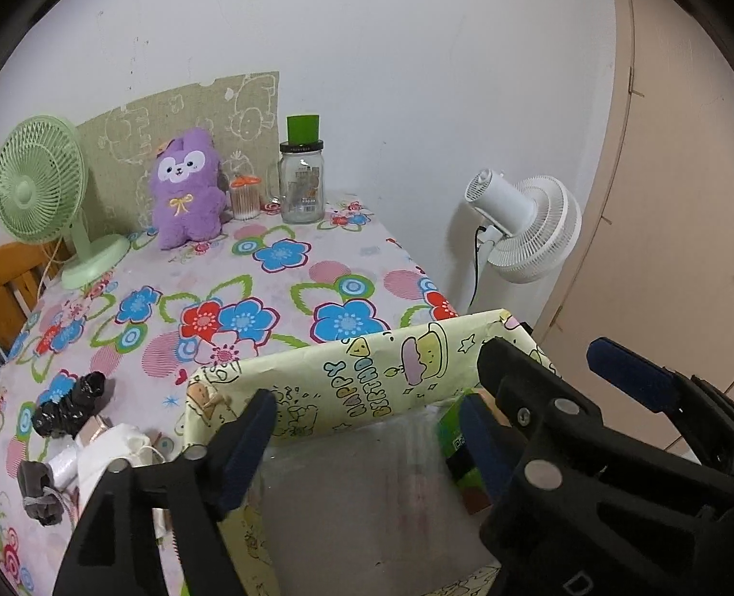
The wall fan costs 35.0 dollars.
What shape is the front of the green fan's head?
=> Round, like a circle
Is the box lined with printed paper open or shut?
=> The box is open at the top.
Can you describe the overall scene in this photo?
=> A table with a flower-patterned cloth stands against a pale wall, holding a green fan, a purple plush toy, a glass jar and some small bundled items. In front is a box covered in yellow printed paper, with dark gripper parts in the foreground. A white fan is mounted on the wall to the right.
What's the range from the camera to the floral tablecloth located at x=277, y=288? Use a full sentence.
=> In camera coordinates, the floral tablecloth located at x=277, y=288 has a depth of 346 millimetres.
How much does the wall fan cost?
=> The wall fan costs 35.0 dollars.
